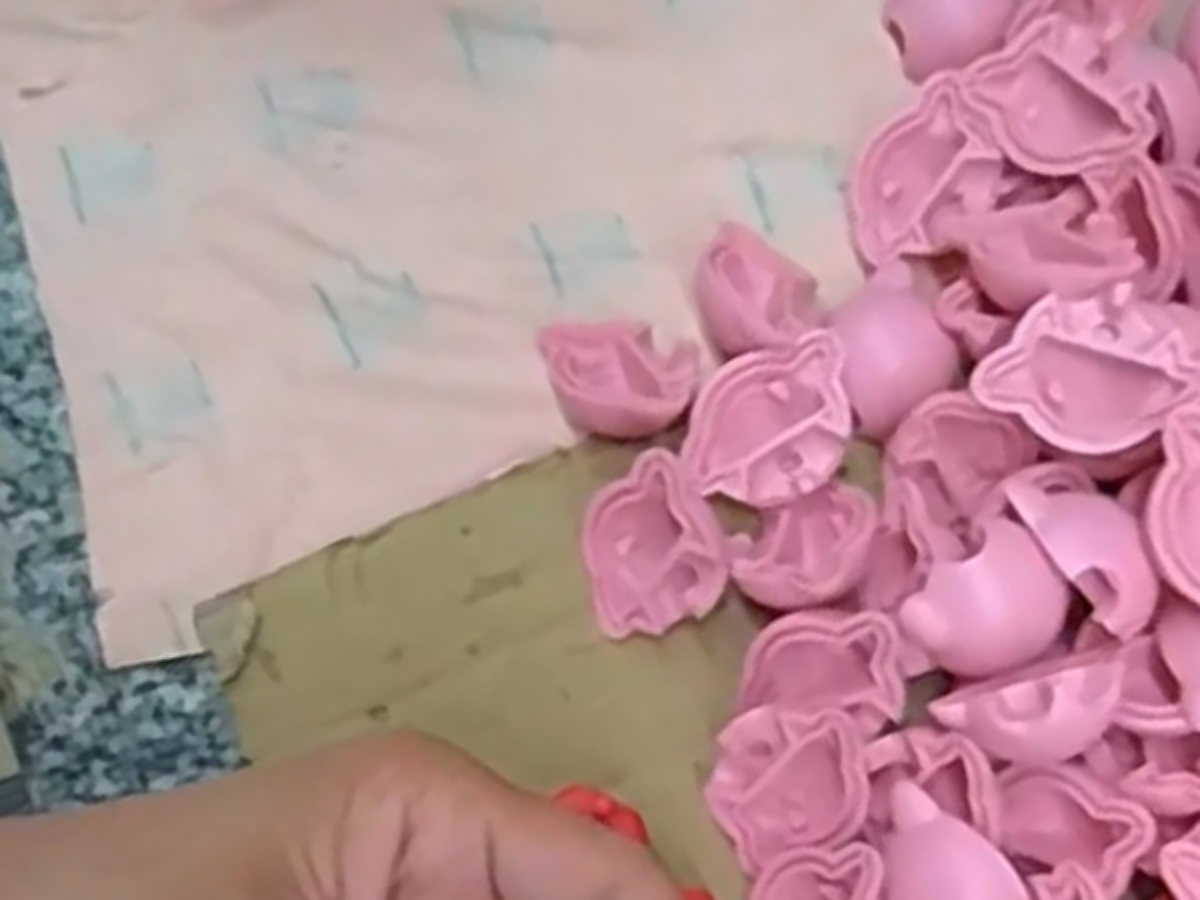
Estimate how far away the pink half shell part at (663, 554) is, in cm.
29.1
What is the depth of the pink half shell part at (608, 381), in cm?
30.3
